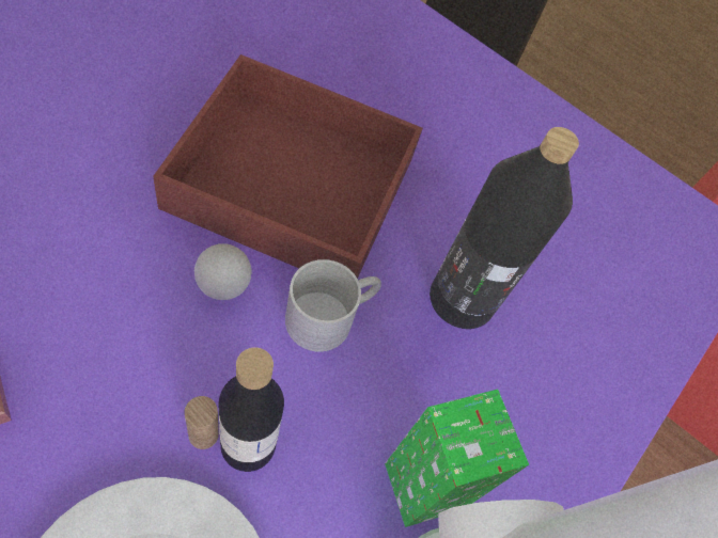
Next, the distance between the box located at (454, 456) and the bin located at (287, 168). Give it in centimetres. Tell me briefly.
About 50.1 cm.
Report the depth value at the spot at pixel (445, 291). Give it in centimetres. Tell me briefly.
Somewhere near 83.1 cm.
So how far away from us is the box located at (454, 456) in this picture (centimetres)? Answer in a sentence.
I'd estimate 58.1 cm.
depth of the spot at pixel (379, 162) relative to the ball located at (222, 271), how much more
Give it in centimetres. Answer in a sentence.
It's 19.3 cm farther away.
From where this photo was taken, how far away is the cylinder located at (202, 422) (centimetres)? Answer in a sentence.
I'd estimate 67.7 cm.
